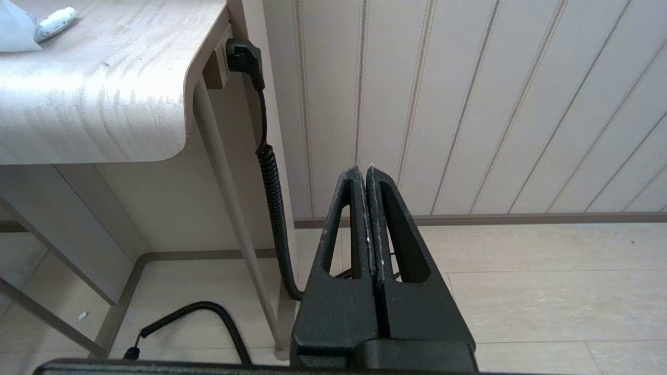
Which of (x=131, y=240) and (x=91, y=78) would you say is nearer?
(x=91, y=78)

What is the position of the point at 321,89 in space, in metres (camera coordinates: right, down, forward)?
(-0.036, -0.241, 0.809)

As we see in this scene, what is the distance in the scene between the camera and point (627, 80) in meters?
0.808

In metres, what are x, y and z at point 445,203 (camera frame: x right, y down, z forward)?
(0.383, 0.052, 1.171)

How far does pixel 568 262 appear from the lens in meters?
1.104

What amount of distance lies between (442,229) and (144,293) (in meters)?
1.030

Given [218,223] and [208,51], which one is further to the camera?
[218,223]

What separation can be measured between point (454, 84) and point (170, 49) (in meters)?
0.684

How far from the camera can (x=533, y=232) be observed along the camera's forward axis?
1183mm

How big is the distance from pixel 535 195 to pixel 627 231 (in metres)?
0.368

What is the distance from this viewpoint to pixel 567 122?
2.960 ft

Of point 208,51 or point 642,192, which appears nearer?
point 208,51

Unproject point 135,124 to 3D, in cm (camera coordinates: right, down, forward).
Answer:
(-16.1, -5.2, 26.5)

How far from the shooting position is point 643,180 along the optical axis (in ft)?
3.523

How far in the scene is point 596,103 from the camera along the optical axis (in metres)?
0.857

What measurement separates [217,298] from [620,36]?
124.8cm

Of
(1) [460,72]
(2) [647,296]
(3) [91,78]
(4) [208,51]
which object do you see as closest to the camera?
(3) [91,78]

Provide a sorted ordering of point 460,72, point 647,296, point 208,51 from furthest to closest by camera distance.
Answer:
point 647,296 > point 460,72 > point 208,51

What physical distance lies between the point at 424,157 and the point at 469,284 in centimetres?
44.2

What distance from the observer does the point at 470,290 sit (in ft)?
3.474

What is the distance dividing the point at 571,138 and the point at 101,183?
129.2cm

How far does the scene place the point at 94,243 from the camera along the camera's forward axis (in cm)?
90.8

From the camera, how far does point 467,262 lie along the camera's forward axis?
1122 mm
